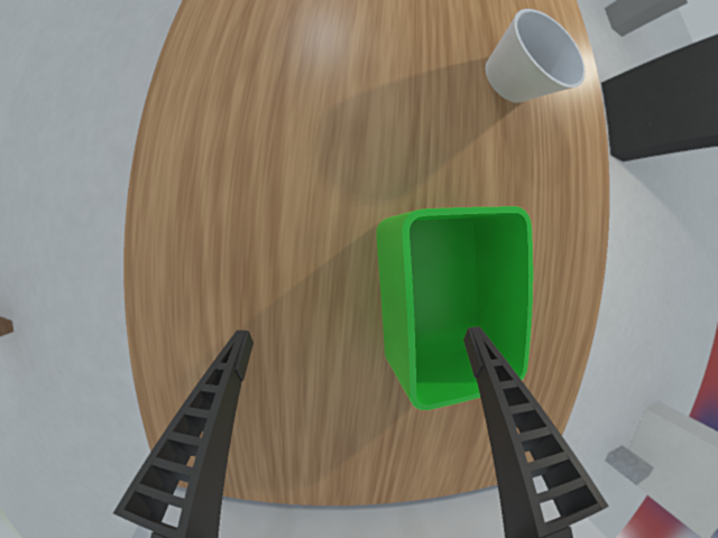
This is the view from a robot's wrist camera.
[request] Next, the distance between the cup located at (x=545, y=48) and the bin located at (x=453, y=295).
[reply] 26.9 centimeters
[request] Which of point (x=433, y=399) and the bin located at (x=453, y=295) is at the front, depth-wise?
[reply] point (x=433, y=399)
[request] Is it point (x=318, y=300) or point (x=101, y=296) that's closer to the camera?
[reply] point (x=318, y=300)
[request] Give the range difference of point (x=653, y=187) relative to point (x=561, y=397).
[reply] 97.2 centimeters
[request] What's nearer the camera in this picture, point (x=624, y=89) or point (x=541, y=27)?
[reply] point (x=541, y=27)
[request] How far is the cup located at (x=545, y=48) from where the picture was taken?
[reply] 20.1 centimeters
